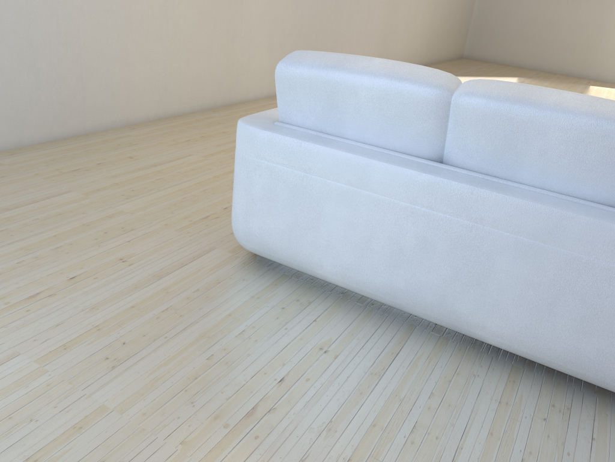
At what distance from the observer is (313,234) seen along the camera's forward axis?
193cm

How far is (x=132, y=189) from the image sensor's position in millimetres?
2744

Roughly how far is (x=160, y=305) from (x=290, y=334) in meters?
0.46

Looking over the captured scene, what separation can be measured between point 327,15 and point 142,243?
438cm

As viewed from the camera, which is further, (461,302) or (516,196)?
(461,302)

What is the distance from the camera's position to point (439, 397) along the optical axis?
158 cm

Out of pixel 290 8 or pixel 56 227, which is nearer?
pixel 56 227

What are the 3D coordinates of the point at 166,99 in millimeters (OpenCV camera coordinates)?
(-1073, -995, 4040)

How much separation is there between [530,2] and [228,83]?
8.29 m

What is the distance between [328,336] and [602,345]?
32.3 inches

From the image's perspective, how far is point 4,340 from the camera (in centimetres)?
158

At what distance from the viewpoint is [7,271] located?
1922 millimetres

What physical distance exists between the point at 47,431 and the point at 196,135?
273cm

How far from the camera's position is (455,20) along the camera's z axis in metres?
10.0

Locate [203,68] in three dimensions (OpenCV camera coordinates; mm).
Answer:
(-841, -1311, 4297)

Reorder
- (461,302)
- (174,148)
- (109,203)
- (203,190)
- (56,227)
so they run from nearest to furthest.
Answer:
1. (461,302)
2. (56,227)
3. (109,203)
4. (203,190)
5. (174,148)

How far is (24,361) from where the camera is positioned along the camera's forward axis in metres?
1.51

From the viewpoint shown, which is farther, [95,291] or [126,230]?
[126,230]

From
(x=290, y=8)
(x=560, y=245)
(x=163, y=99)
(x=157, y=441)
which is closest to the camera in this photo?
(x=157, y=441)

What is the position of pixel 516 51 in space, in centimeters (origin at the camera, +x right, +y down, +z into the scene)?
(424, -363, 1079)

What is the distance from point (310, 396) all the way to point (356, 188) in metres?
0.69

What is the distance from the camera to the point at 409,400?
1550 millimetres

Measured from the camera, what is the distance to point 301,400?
1499mm
